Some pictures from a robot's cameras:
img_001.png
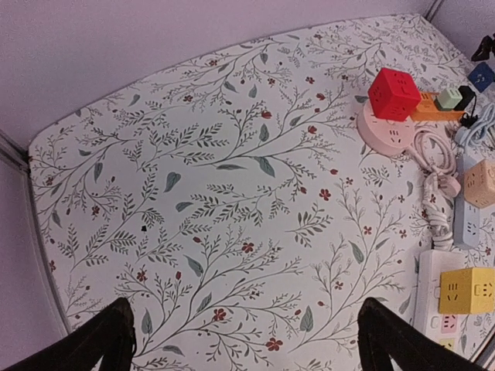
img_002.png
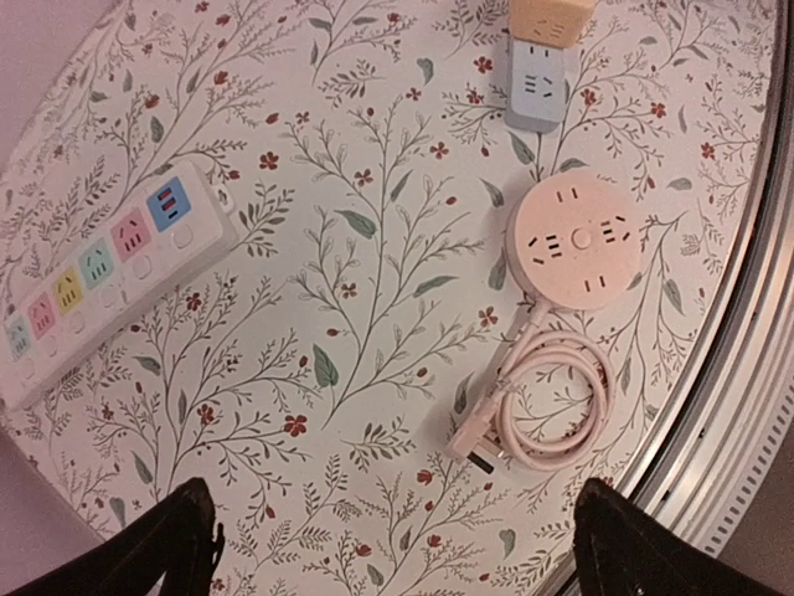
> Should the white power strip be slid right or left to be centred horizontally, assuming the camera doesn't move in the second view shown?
Right.
